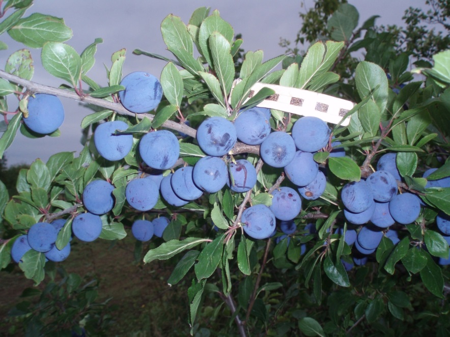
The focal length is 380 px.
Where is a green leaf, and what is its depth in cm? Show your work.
Location: (172, 249)
Edges: (143, 258), (207, 239)
Size in pixels = sqrt((207 - 143)^2 + (258 - 239)^2) = 67 px
Real size ≈ 4.2 cm
Distance = focal length * real size / size in pixels = 380 * 4.2 / 67 = 23.8 cm
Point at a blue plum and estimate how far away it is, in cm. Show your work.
Location: (140, 92)
Edges: (119, 97), (162, 87)
Size in pixels = sqrt((162 - 119)^2 + (97 - 87)^2) = 44 px
Real size ≈ 2.4 cm
Distance = focal length * real size / size in pixels = 380 * 2.4 / 44 = 20.7 cm
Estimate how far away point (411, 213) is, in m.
0.240
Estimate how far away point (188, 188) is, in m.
0.220
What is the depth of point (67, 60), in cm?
19.6
